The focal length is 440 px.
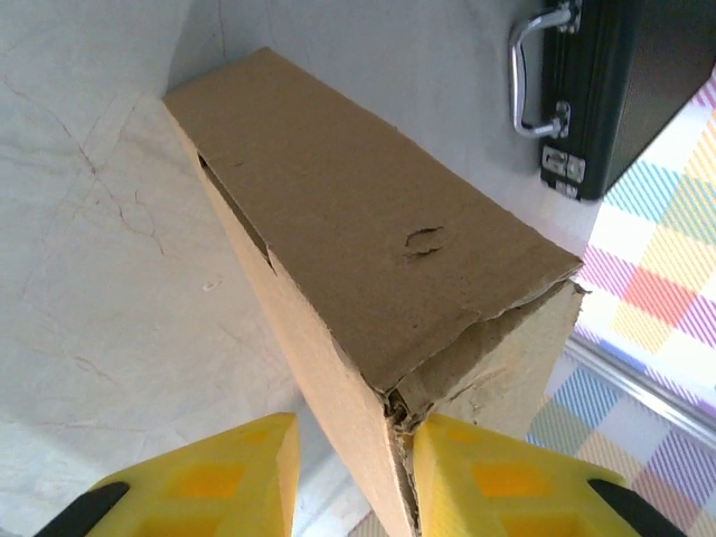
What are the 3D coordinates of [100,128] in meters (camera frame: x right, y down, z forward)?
(-0.097, -0.055, 0.168)

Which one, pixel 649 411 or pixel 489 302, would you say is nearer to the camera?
pixel 489 302

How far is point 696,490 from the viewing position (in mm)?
704

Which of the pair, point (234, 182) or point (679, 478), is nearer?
point (234, 182)

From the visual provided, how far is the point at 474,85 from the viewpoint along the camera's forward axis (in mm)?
307

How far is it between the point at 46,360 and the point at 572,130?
396 mm

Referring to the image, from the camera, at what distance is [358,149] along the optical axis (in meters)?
0.132

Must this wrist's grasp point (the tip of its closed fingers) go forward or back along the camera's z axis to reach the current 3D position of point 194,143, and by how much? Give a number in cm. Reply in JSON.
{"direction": "forward", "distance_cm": 5.7}

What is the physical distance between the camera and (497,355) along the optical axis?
3.79 inches

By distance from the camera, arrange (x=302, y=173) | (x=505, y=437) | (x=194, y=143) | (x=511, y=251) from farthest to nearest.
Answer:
(x=194, y=143) → (x=302, y=173) → (x=511, y=251) → (x=505, y=437)

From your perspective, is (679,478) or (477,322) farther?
(679,478)

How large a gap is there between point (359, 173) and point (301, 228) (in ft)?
0.081

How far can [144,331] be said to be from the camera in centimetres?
23.1

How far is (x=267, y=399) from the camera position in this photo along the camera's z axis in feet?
1.114

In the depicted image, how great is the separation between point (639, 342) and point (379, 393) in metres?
0.854

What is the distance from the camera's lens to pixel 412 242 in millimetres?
106

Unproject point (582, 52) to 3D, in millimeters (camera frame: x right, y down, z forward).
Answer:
(162, -153, 306)

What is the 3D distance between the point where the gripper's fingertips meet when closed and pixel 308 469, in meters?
0.402

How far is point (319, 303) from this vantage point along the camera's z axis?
98mm

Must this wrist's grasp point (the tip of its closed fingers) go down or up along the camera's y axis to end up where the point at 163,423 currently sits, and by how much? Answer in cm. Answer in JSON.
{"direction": "down", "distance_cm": 6.2}

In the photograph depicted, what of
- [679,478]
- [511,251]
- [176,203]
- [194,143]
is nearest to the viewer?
[511,251]

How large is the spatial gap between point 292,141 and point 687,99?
1.575 ft

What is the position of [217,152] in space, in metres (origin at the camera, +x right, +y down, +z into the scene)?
(-0.044, -0.038, 0.143)

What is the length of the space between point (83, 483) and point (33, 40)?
23.8 centimetres

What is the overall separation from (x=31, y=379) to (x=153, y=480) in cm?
18.5

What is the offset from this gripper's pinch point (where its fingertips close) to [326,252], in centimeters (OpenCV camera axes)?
(-0.7, -3.9, 1.4)

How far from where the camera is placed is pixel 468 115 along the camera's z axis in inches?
12.65
